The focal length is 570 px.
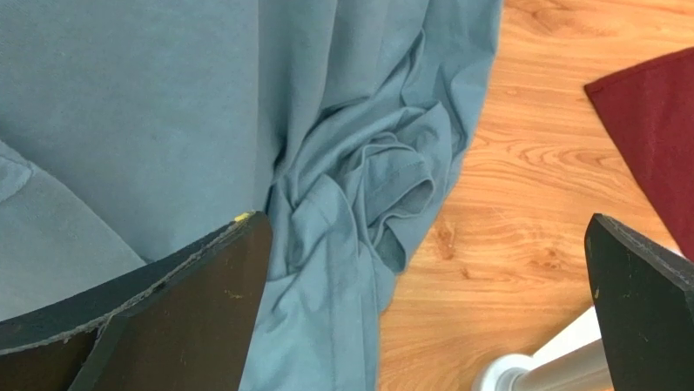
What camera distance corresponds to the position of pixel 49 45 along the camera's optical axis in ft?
0.607

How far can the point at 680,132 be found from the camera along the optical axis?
0.519m

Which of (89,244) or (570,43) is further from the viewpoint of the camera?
(570,43)

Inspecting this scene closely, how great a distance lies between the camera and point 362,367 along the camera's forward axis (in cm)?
41.1

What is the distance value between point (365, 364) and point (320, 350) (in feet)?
0.111

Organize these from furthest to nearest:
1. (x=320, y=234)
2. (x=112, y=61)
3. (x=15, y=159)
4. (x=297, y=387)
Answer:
(x=320, y=234) > (x=297, y=387) > (x=112, y=61) > (x=15, y=159)

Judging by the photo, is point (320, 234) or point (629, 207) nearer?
point (320, 234)

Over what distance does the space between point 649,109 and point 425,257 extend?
0.935 feet

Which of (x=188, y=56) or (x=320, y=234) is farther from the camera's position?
(x=320, y=234)

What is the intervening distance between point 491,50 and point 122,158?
338mm

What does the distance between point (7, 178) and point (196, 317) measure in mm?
109

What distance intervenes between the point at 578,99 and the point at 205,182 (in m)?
0.400

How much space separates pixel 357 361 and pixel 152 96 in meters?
0.252

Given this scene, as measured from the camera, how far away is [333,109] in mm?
468

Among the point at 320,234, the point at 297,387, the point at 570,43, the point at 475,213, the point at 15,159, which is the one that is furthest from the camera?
the point at 570,43

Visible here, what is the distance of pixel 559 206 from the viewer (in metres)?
0.481

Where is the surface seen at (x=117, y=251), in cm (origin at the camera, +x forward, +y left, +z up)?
(24.1, 9.0, -2.2)

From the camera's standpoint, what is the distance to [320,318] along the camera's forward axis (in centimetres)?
41.3

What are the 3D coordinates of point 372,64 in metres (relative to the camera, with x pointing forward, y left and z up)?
(0.434, -0.020, 0.101)

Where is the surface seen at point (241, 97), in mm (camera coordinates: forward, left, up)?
(261, 46, 44)

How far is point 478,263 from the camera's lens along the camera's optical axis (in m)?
0.457

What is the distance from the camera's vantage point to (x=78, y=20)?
18.9cm

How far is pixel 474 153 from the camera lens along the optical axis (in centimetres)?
50.0
